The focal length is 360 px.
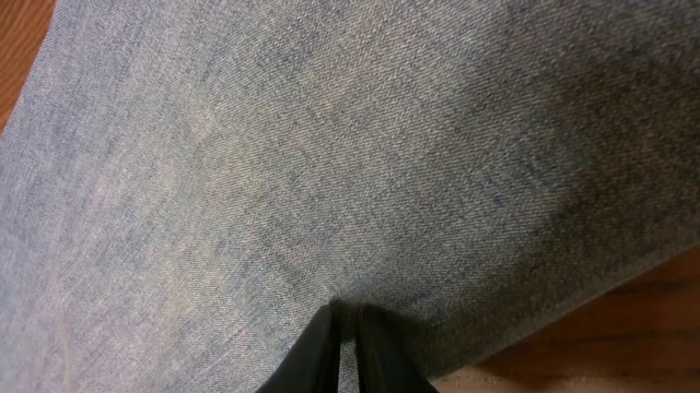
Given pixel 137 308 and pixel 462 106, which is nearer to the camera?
pixel 462 106

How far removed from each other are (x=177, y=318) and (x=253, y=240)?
0.054 metres

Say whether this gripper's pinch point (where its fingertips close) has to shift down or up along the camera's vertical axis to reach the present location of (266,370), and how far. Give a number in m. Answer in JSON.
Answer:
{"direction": "down", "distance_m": 0.020}

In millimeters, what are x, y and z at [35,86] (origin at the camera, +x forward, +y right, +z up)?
(159, -141, 49)

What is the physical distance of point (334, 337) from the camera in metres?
0.085

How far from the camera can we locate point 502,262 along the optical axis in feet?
0.247

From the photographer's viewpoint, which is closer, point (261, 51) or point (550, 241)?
point (550, 241)

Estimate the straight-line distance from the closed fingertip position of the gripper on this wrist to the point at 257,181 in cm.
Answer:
4.7

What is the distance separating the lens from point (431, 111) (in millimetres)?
77

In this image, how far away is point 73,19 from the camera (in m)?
0.136

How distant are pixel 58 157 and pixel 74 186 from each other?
1.7cm

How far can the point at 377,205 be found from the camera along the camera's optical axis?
87 millimetres

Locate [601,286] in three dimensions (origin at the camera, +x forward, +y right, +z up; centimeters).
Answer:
(6.9, 5.0, -1.8)

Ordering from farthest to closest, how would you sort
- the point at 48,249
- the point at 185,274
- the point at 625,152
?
the point at 48,249
the point at 185,274
the point at 625,152

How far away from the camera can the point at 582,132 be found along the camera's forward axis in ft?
0.212

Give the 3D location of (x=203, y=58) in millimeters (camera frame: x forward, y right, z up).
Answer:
(106, -43, 41)

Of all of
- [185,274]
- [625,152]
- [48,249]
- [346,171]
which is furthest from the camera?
[48,249]

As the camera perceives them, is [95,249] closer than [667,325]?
No

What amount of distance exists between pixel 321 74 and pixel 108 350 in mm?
164

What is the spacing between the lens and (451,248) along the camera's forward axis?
80mm

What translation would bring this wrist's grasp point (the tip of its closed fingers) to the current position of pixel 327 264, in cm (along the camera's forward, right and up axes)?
(0.1, -0.5, 1.6)

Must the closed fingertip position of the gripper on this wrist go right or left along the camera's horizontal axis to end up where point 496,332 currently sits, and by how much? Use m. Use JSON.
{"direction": "right", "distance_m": 0.034}

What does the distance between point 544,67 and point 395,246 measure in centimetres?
4.8

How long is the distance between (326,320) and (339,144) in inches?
1.66

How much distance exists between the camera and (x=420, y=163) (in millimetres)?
80

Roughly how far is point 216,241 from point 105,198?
0.066 meters

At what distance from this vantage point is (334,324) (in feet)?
0.290
